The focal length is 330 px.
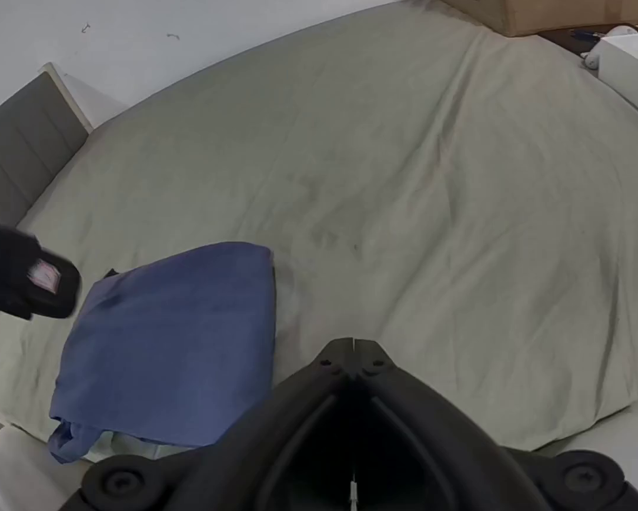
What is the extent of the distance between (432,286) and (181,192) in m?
0.39

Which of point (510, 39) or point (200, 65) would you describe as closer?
point (510, 39)

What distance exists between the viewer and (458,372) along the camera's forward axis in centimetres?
20.0

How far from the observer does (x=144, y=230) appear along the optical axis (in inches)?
17.40

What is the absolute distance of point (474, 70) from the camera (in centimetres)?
41.3

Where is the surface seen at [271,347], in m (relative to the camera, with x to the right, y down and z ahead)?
(-0.036, 0.070, 0.250)

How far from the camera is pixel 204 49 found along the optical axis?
40.40 inches

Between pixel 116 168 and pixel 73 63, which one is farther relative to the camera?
pixel 73 63

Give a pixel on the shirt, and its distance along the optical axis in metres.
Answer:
(175, 337), 0.253 metres

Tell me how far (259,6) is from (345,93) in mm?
759

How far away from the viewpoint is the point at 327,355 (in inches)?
3.96

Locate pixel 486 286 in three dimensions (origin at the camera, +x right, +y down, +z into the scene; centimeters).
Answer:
(12.2, 2.6, 22.6)

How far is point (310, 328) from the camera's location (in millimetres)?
261

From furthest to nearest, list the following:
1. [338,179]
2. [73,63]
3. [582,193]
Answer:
[73,63], [338,179], [582,193]

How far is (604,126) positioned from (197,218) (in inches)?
19.76

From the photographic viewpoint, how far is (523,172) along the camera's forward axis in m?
0.27

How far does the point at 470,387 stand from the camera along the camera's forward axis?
192mm

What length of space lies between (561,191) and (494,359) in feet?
0.55
